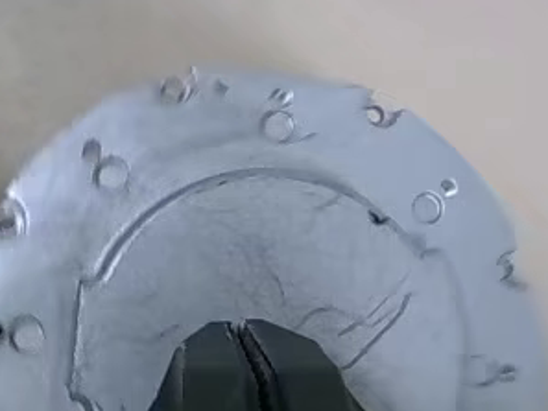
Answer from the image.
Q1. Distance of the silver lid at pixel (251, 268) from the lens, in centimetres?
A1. 10.7

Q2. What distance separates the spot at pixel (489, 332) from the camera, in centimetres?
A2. 11.6

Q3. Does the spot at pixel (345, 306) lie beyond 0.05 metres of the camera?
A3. yes

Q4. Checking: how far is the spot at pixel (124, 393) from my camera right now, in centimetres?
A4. 9.7

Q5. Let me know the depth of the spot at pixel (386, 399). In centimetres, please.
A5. 10.6

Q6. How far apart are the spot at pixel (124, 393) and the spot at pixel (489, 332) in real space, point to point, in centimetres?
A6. 5.6

